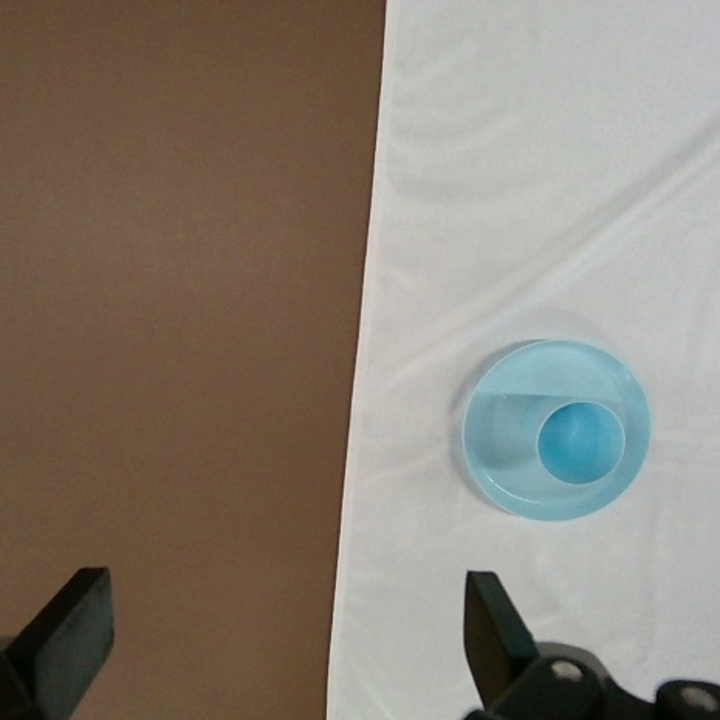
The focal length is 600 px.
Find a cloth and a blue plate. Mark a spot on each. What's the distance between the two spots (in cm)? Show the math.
Cloth: at (593, 166), depth ≈ 57.1 cm
Blue plate: at (570, 370), depth ≈ 59.5 cm
Offset across the image ≈ 19.6 cm
Depth offset = 59.5 - 57.1 = 2.4 cm
Distance = √(offset across the image² + depth offset²) = √(19.6² + 2.4²) = 19.7 cm
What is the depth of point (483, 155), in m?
0.574
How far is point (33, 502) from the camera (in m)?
0.642
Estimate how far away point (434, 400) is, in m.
0.609
